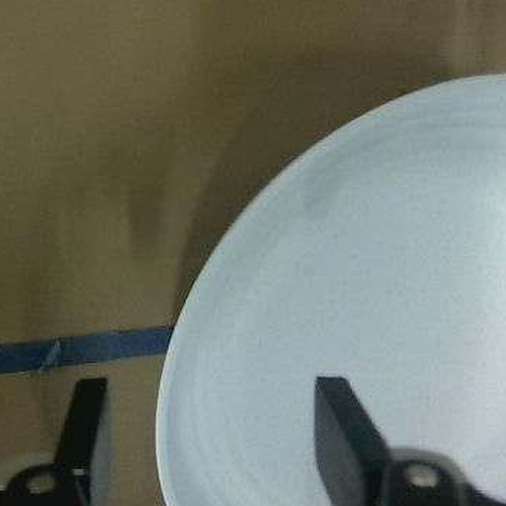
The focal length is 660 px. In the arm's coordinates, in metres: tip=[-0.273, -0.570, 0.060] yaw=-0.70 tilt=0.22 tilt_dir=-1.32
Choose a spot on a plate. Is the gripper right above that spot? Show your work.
Plate: pixel (426, 258)
Where the gripper would land: (174, 336)
Gap right in the picture ~ 0.097 m
Gap up in the picture ~ 0.010 m
Picture right, in the arm's axes = (cos(yaw), sin(yaw)) = (cos(-0.70), sin(-0.70)) = (0.765, -0.644)
Picture up, in the arm's axes = (-sin(yaw), cos(yaw)) = (0.644, 0.765)
Move = gap right * picture right + gap up * picture up = 0.097 * (0.765, -0.644) + 0.010 * (0.644, 0.765) = (0.081, -0.055) m
Goal = tip + move = (-0.273, -0.570) + (0.081, -0.055) = (-0.192, -0.625) m
Distance to move = sqrt(0.081**2 + (-0.055)**2) = 0.098 m
Lined up (within 0.02 m)? 0.098 >= 0.02, so no
